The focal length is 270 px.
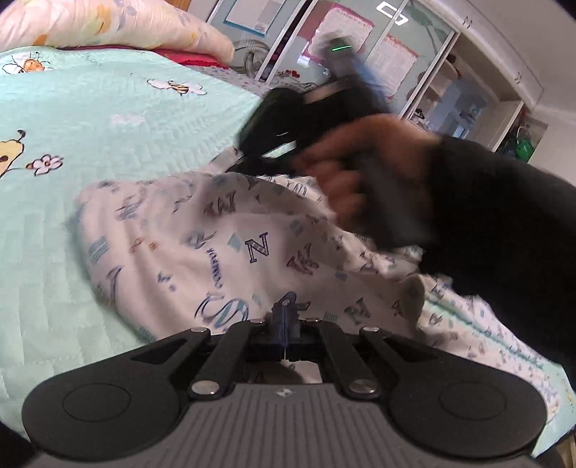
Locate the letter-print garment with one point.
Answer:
(230, 234)

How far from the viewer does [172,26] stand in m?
0.65

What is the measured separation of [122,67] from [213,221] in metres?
0.56

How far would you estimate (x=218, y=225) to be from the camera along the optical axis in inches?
7.07

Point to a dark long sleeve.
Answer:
(497, 223)

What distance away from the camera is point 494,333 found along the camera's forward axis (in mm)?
310

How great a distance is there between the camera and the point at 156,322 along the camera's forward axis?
0.12 meters

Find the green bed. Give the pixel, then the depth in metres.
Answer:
[108, 119], 0.249 metres

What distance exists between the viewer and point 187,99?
0.43m

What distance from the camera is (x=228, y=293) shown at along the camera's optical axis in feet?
0.49

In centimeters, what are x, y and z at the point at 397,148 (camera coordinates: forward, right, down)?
(16.0, 7.6, -6.4)

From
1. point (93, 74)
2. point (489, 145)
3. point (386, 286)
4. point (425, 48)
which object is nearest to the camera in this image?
point (386, 286)

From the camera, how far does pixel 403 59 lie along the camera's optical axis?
72.99 inches

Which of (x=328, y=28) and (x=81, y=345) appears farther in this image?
(x=328, y=28)

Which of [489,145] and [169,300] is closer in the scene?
[169,300]

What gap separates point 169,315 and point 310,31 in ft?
8.38

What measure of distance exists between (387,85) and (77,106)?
252.8 centimetres

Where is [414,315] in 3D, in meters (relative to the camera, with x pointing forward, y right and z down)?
(0.204, 0.111, 0.060)

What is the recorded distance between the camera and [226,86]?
28.34 inches

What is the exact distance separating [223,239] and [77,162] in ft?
0.50
